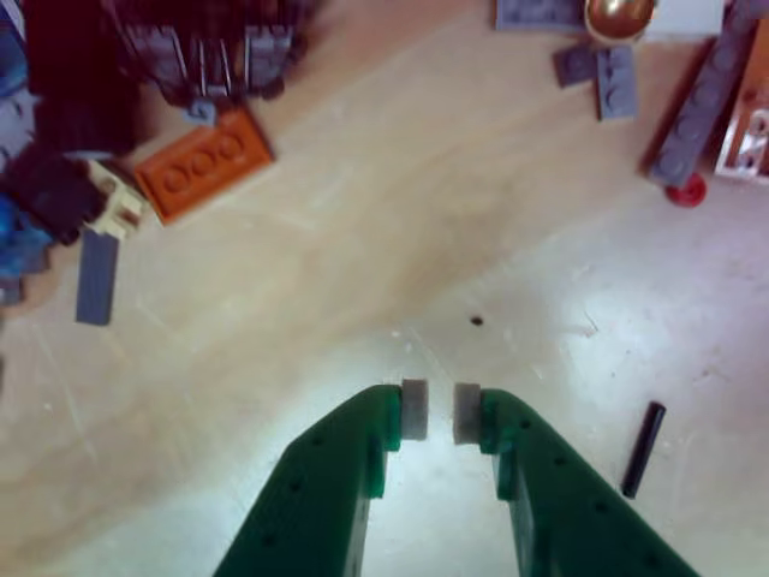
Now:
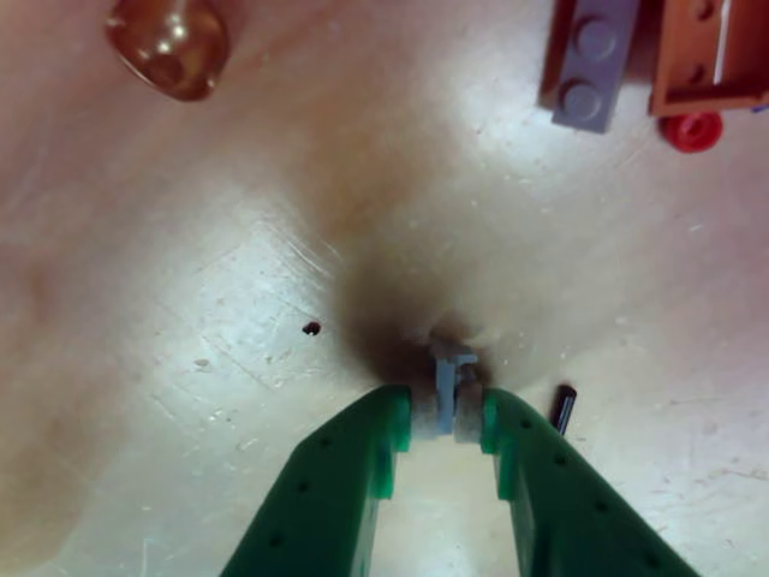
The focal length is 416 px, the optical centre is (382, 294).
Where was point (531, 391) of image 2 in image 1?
hidden
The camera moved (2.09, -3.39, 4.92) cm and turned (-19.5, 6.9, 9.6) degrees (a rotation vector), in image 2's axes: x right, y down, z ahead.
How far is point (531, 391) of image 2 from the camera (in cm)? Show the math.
Match in image 1: hidden, so can't triangulate
Estimated depth ≈ 14.6 cm
